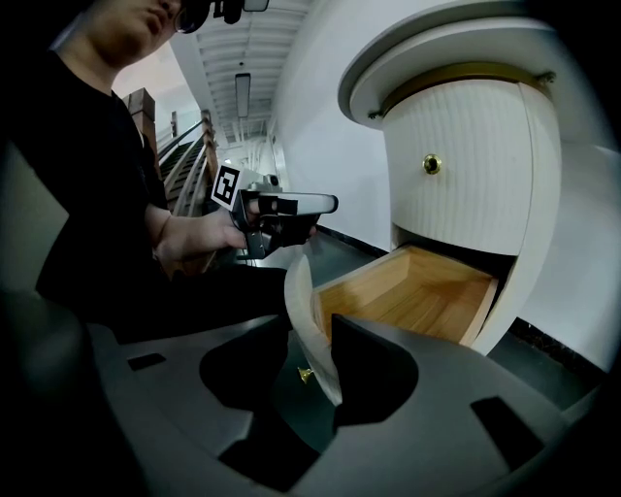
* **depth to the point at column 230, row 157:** 443 centimetres.
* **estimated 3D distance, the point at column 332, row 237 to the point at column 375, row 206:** 80 centimetres.
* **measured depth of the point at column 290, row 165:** 250 centimetres.
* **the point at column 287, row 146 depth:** 233 centimetres.
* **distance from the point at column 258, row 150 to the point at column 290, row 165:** 307 centimetres.
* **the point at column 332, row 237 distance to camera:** 171 centimetres.
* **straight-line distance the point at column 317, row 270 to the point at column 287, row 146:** 234 centimetres.
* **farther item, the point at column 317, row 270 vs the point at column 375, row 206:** The point at column 317, row 270.
